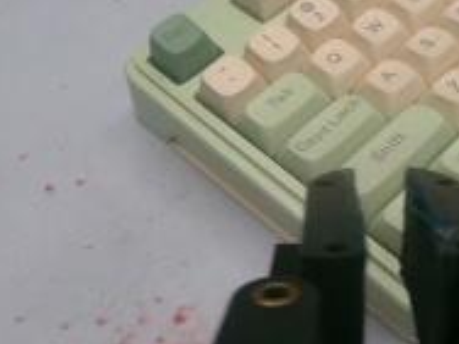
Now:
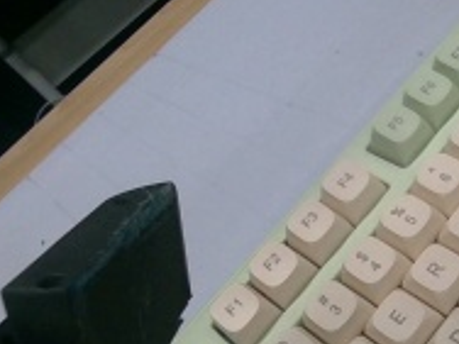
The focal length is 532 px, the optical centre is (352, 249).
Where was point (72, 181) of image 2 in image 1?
out of view
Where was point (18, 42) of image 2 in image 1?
out of view
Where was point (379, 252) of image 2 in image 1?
out of view
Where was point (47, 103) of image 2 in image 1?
out of view
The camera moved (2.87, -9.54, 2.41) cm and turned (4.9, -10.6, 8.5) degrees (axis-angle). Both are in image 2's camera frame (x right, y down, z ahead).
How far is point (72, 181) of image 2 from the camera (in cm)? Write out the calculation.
Match in image 1: out of view, so can't triangulate
Estimated depth: about 32.2 cm
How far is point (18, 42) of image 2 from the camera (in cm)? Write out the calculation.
Match in image 1: out of view, so can't triangulate
Estimated depth: about 135.9 cm
